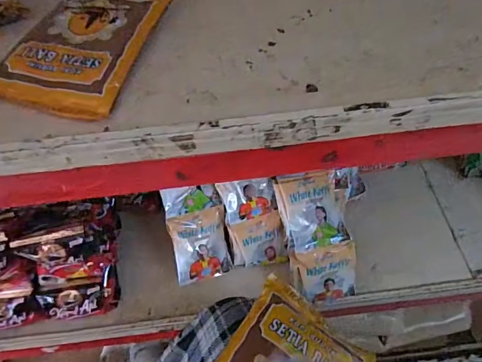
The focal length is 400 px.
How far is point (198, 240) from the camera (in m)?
0.574
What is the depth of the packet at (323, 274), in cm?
55.4
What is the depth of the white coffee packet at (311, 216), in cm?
54.7
